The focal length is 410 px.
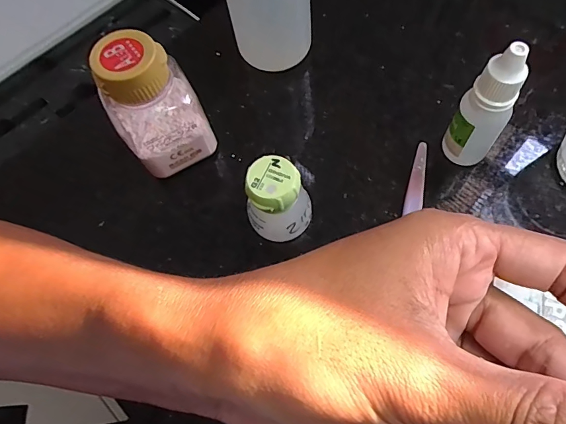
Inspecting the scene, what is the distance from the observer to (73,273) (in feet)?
0.483

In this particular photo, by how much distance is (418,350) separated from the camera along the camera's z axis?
0.335 feet

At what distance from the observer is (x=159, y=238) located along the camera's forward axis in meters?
0.257

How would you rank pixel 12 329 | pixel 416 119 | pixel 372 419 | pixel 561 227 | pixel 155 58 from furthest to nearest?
pixel 416 119, pixel 561 227, pixel 155 58, pixel 12 329, pixel 372 419

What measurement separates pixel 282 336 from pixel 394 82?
0.196 meters

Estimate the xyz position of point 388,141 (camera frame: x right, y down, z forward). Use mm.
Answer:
(62, -41, 234)

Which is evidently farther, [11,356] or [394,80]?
[394,80]

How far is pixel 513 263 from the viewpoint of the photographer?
0.126 meters

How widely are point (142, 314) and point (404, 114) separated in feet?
0.602

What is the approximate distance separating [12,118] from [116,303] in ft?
0.858

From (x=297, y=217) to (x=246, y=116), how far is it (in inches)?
3.27

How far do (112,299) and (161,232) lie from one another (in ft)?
0.413

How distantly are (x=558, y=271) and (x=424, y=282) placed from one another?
45 millimetres

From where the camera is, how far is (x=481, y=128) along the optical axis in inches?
7.64

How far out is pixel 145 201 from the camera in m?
0.242

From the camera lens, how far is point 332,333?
0.347 feet

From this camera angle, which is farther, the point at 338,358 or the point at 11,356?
the point at 11,356

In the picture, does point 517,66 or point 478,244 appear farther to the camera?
point 517,66

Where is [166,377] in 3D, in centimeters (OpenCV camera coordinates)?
(-3.4, 4.9, 12.3)

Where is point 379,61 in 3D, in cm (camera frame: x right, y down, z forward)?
(6.3, -9.7, 25.9)

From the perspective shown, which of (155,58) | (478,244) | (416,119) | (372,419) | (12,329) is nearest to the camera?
(372,419)

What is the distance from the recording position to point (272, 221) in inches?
7.92

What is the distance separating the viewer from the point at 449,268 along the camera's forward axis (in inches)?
4.79
